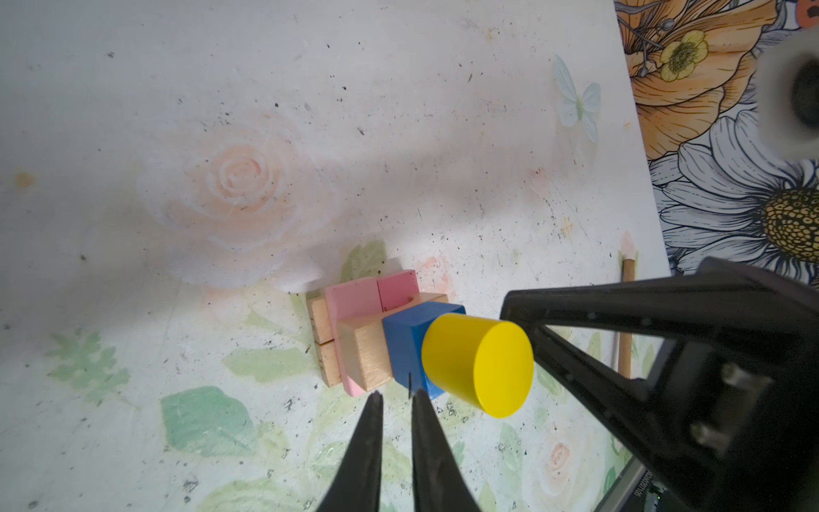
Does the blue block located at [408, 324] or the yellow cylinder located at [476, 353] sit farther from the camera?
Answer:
the blue block
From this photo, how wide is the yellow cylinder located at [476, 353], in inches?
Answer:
roughly 1.1 in
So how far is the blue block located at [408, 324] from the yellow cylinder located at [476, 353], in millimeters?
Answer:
roughly 36 mm
